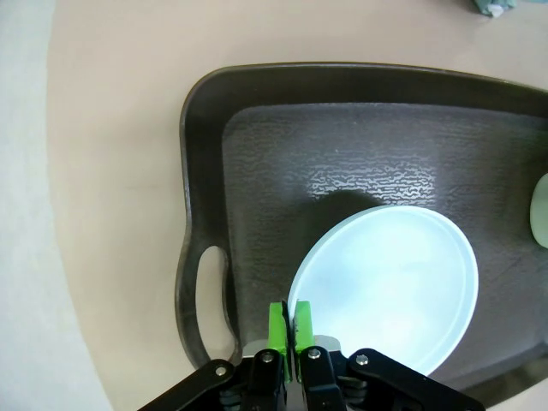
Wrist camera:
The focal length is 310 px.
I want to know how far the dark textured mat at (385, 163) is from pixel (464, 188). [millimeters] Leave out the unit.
73
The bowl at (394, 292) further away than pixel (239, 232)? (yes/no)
No.
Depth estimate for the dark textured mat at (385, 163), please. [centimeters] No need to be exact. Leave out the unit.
19
